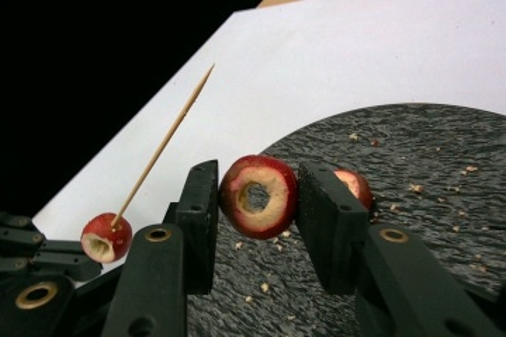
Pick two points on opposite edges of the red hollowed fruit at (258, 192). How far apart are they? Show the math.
True span ≈ 2.7 cm
Opposite edges: (258, 155), (258, 238)
Span in pixels = 238 − 155 = 83 px
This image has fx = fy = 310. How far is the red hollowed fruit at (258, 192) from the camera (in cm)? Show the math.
Depth = focal length × true span ÷ span in pixels = 310 × 2.7 ÷ 83 = 10.1 cm
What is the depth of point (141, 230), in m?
0.072
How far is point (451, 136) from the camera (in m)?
0.164
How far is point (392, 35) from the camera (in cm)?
27.2
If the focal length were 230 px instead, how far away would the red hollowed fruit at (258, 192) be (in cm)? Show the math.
Depth = focal length × true span ÷ span in pixels = 230 × 2.7 ÷ 83 = 7.5 cm
